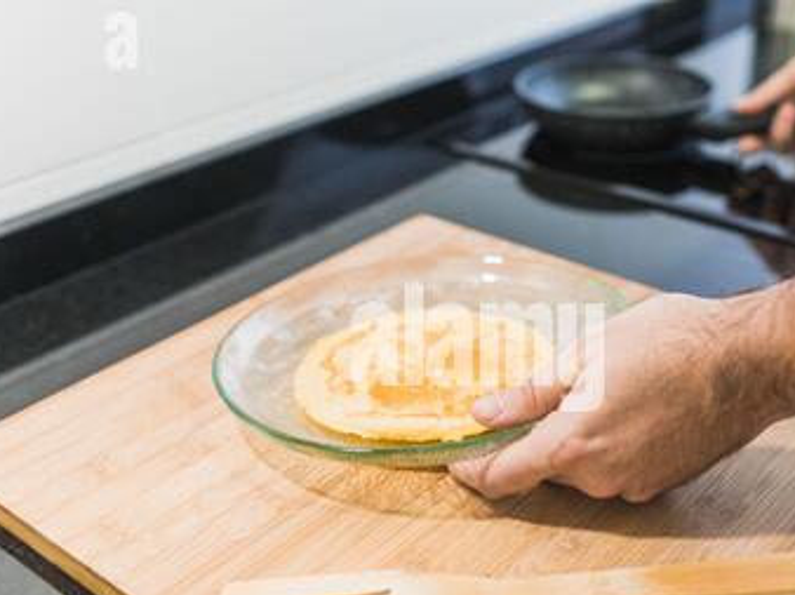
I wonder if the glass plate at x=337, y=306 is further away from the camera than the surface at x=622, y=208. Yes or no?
no
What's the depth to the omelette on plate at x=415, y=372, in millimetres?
813
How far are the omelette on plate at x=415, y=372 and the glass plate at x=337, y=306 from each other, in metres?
0.089
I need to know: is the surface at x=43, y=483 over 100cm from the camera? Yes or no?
no
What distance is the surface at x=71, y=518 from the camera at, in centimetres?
73.7
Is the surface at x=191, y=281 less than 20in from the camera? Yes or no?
no
